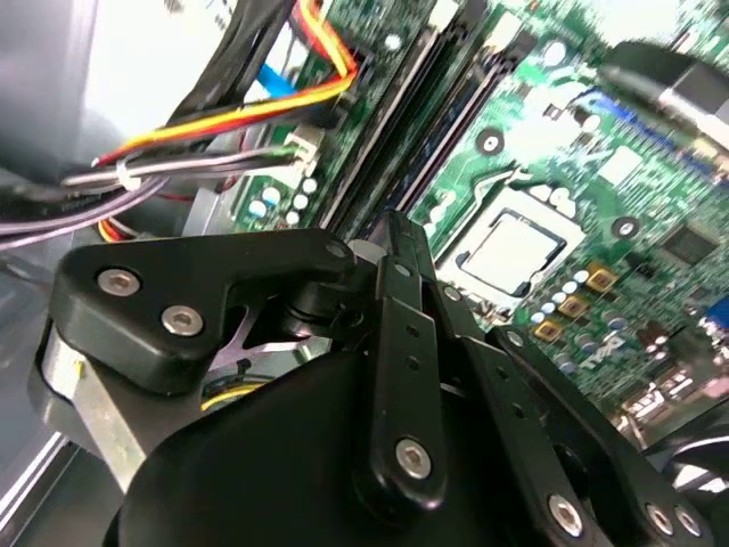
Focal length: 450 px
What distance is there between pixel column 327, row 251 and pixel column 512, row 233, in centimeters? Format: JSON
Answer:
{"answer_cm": 11.5}
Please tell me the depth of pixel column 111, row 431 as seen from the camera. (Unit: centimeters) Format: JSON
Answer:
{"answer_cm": 7.0}
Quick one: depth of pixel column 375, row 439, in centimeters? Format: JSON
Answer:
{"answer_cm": 6.5}
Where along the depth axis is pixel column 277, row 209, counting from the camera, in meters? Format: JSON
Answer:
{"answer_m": 0.209}
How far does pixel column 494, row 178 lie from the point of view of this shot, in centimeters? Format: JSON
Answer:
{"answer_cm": 19.0}
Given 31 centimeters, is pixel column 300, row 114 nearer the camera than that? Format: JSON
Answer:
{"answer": true}
